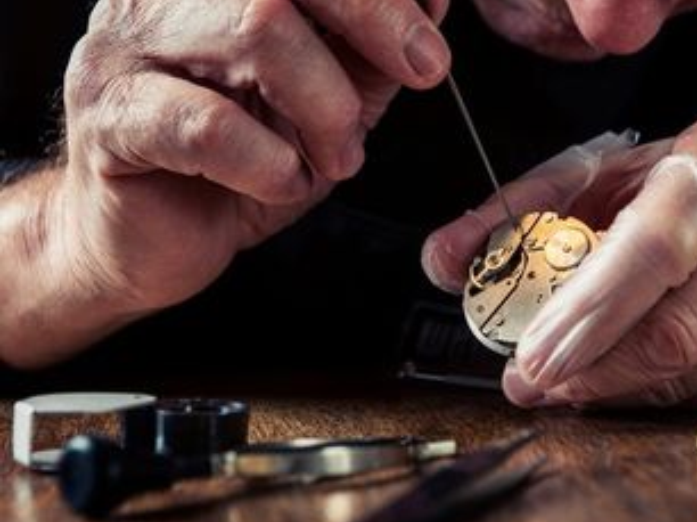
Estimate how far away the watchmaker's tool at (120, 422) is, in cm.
43.8
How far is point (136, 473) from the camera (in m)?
0.408
